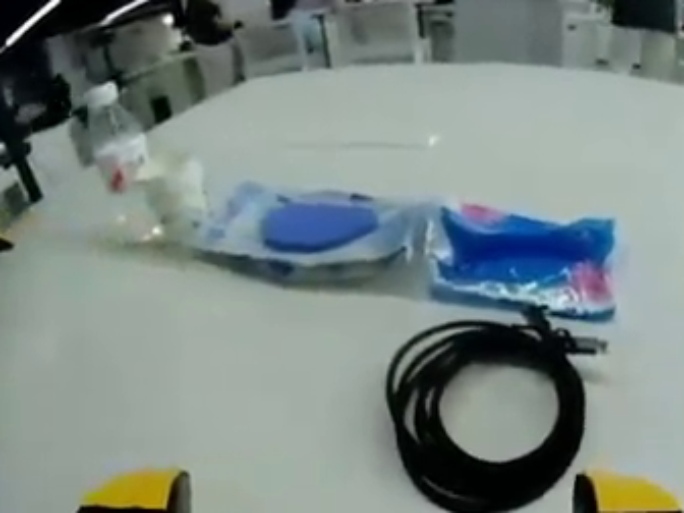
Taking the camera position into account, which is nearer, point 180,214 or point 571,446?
point 571,446

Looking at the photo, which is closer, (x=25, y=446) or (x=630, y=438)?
(x=630, y=438)

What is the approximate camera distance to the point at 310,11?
2953 mm

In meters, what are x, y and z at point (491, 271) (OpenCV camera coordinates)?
(0.104, 0.010, 0.289)

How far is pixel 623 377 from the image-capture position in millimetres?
202

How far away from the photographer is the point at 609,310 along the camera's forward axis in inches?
9.35

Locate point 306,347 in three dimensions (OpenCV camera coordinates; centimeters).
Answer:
(-2.3, 5.8, 27.4)

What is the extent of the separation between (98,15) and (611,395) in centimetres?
612.6

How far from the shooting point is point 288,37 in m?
2.832

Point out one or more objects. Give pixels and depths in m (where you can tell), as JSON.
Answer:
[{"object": "blue packet", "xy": [522, 261], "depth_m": 0.285}, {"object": "clear bag", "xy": [302, 231]}]

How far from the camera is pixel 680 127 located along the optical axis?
501mm

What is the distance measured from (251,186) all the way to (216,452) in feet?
0.928

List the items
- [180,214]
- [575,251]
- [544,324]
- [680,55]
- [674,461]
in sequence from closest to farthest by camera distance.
[674,461], [544,324], [575,251], [180,214], [680,55]

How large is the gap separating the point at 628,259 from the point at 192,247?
15.48 inches

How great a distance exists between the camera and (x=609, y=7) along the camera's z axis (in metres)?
2.480

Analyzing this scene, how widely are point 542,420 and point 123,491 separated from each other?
19.5 cm

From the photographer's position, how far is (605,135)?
49.3cm

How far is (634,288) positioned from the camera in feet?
0.843
